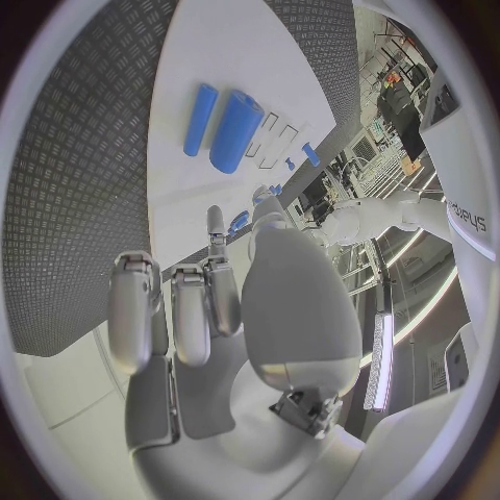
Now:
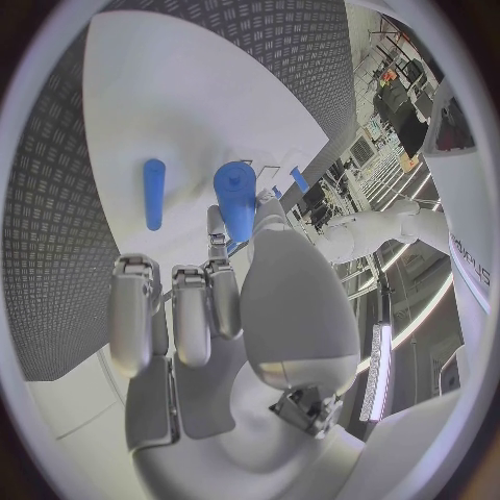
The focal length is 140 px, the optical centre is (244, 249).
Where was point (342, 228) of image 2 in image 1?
[348, 210]
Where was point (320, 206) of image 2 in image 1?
[322, 203]
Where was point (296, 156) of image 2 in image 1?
[309, 131]
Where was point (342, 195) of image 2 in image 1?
[345, 187]
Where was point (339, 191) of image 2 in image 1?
[342, 183]
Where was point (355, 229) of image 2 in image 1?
[360, 212]
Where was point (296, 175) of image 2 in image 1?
[308, 151]
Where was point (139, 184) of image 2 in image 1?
[186, 103]
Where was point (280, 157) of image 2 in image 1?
[296, 127]
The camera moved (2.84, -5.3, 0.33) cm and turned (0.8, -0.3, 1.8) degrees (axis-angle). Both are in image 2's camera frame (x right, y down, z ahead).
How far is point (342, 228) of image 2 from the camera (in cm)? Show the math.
In image 1: (348, 210)
Lens distortion: too large to triangulate
Depth by eye ≈ 33.8 cm
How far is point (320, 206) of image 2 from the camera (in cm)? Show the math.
In image 1: (322, 203)
Lens distortion: too large to triangulate
Depth by eye ≈ 168.4 cm
